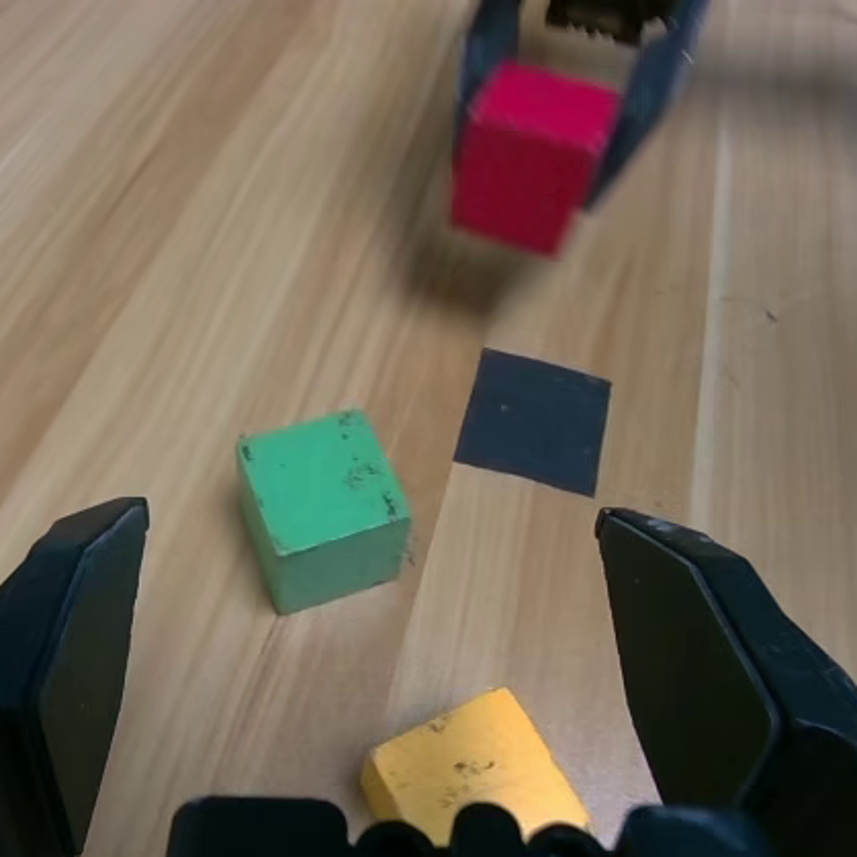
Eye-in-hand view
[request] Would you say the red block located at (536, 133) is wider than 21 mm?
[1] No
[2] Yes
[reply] [2]
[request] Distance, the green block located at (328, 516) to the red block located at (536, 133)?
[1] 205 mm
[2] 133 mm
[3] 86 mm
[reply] [2]
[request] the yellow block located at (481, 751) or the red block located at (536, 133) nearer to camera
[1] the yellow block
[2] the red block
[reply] [1]
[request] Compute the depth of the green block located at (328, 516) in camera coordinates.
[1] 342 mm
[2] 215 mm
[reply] [2]
